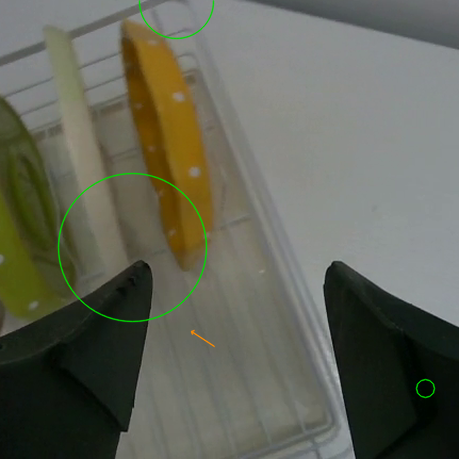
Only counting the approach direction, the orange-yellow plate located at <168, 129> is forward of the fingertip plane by one hundred sixteen millimetres.
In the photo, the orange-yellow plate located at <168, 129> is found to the left of the gripper.
